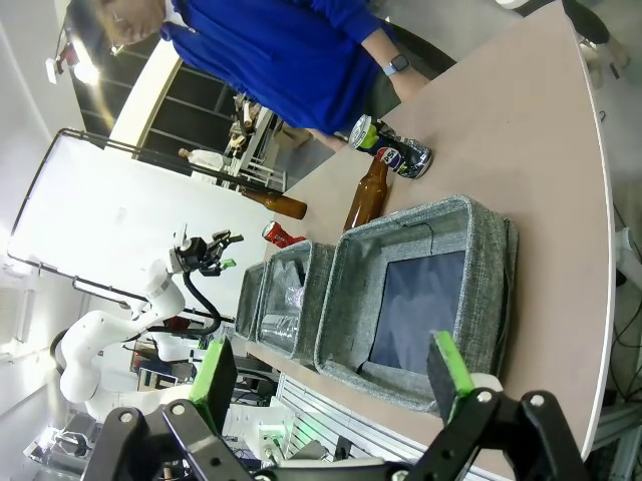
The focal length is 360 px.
### Work out how far the spot at pixel <56, 152> is from the camera's viewpoint.
[A] 6 feet
[B] 3 feet
[C] 1 foot
[D] 2 feet
A

### How much is the distance from the spot at pixel <356, 341> to the spot at pixel <62, 304>?
[A] 15 feet
[B] 4 feet
[C] 6 feet
[D] 10 feet
A

### Guess how far the spot at pixel <166, 108> is from the lens.
[A] 8 feet
[B] 15 feet
[C] 27 feet
B

### please estimate depth for the spot at pixel <547, 221>
Round it.
1 foot

### checking depth order, the spot at pixel <224, 394> or the spot at pixel <62, 304> nearer the camera?
[A] the spot at pixel <224, 394>
[B] the spot at pixel <62, 304>
A

### I'd like to know the distance between the spot at pixel <56, 152> and the spot at pixel <224, 394>.
[A] 14 feet
[B] 8 feet
B

